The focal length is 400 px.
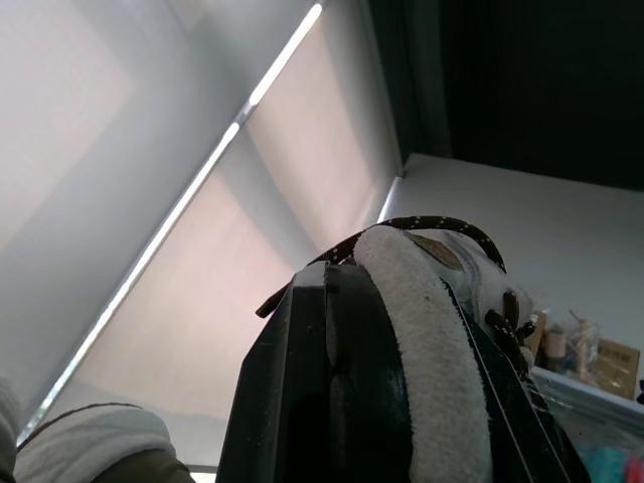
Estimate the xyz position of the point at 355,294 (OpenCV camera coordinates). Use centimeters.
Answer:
(0.6, 1.0, 7.3)

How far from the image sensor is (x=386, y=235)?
8.2cm

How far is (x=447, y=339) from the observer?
0.061 metres

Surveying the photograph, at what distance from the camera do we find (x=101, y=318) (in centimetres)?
97.4

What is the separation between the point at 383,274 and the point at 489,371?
2.4cm

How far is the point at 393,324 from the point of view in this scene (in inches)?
2.60

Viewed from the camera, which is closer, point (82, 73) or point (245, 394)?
point (245, 394)

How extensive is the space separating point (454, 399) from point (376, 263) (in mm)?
30

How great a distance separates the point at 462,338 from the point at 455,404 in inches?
0.41

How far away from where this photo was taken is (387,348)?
6.3 centimetres

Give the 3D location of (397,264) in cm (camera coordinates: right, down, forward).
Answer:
(1.4, 0.4, 7.4)

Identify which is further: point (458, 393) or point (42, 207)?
point (42, 207)

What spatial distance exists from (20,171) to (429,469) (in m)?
0.981

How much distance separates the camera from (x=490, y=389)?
0.061m

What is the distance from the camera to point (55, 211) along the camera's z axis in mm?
849

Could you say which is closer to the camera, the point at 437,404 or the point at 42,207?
the point at 437,404

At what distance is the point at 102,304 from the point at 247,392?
106.2 centimetres

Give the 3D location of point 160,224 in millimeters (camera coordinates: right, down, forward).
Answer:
(-445, -44, 1077)

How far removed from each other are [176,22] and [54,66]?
0.331 m

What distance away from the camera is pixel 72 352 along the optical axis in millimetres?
929

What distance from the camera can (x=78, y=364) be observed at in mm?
939
